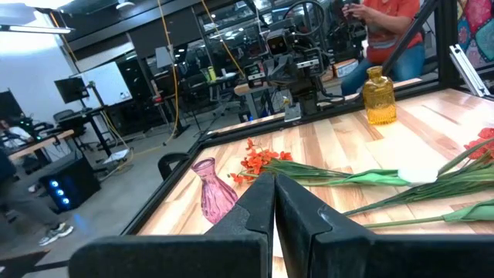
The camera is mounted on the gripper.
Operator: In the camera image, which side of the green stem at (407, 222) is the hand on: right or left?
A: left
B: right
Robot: A
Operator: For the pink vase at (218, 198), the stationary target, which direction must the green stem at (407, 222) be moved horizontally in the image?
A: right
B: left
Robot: B
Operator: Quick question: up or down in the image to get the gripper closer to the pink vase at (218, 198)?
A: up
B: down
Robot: B
